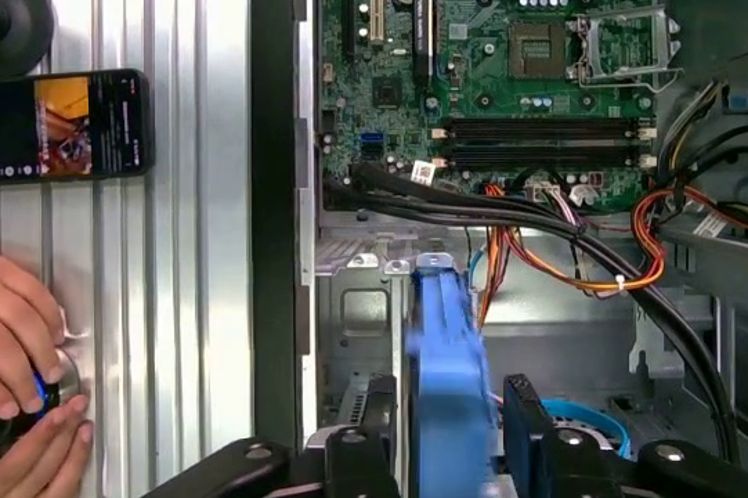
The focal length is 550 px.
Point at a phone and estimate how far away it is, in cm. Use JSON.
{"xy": [53, 127], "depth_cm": 40.2}
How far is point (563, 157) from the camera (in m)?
0.396
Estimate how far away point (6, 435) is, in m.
0.369
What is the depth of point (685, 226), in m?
0.375
